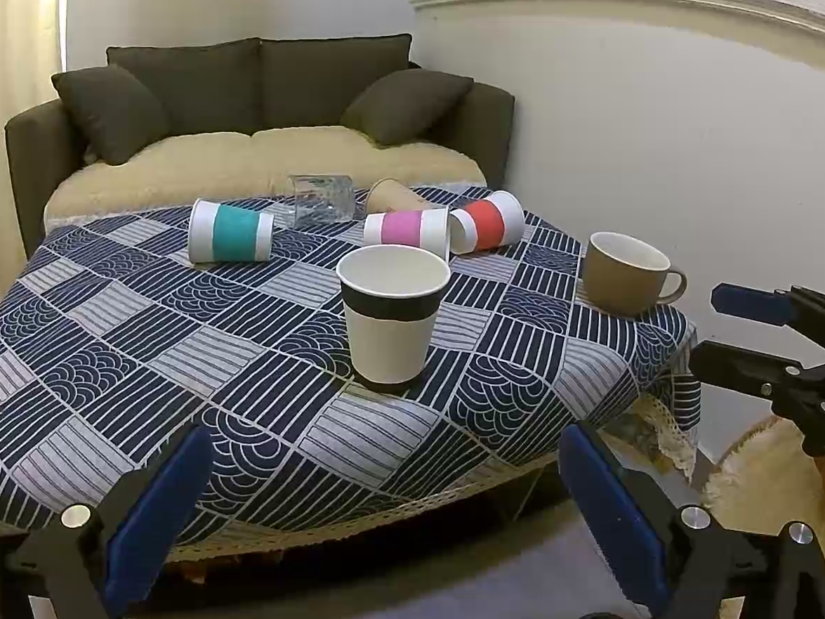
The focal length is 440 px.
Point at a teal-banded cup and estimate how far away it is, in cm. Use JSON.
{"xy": [220, 233], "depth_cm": 43.5}
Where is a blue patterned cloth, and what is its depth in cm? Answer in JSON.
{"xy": [114, 341], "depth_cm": 33.5}
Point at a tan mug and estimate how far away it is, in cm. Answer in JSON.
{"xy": [625, 271], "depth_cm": 40.0}
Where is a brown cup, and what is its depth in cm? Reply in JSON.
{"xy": [387, 195], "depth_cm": 54.4}
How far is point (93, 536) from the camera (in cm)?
6.1
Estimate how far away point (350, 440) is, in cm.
28.2
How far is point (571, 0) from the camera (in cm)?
79.2
